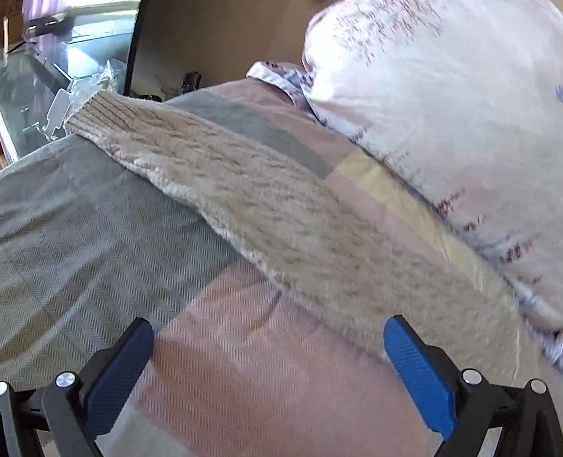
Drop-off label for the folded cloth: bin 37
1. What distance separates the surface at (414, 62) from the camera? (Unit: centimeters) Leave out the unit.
20.2
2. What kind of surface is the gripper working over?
A bed with a patchwork-coloured cover
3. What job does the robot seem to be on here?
Probably picking up or tidying fabric on a bed
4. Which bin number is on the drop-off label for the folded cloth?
The label says bin 37.
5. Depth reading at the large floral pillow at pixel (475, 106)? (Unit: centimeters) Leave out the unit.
18.9
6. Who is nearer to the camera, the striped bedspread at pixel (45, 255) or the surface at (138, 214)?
striped bedspread at pixel (45, 255)
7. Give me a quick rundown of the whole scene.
A long, beige-grey piece of fabric is draped diagonally across a patchwork-coloured cover. A white pillow with a floral pattern sits at the upper right, and some clutter is visible in the top left corner. Two blue-padded gripper fingers show at the bottom of the frame.
